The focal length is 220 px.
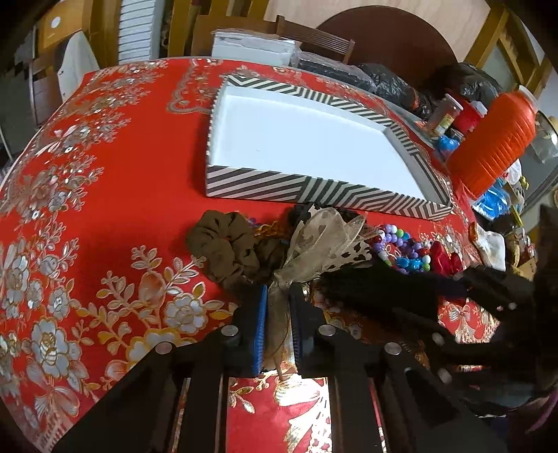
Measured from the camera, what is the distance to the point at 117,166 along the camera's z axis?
6.57 inches

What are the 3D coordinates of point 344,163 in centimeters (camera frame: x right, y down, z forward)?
(8.3, -9.1, 25.7)

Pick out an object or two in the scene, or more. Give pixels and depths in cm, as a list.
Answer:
- red patterned tabletop (133, 181): 16.3 cm
- striped tray (251, 183): 16.4 cm
- brown scrunchie (223, 244): 13.5 cm
- sheer spotted ribbon bow (324, 240): 13.3 cm

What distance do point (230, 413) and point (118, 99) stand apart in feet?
1.44

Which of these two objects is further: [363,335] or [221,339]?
[363,335]

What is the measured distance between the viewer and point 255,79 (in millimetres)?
267

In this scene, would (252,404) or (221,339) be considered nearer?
(221,339)

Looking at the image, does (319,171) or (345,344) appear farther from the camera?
(319,171)

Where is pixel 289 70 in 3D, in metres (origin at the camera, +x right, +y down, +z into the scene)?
(0.026, -0.424, 0.437)

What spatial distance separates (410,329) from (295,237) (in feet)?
0.34

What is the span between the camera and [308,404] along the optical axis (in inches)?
4.38

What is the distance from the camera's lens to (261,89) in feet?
0.93

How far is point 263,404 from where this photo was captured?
106 mm

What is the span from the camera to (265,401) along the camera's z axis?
10.7 cm

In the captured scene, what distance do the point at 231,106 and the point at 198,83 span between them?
12.8cm

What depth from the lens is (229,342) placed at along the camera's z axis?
0.07m

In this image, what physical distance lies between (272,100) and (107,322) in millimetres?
357

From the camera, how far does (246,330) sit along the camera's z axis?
0.264ft
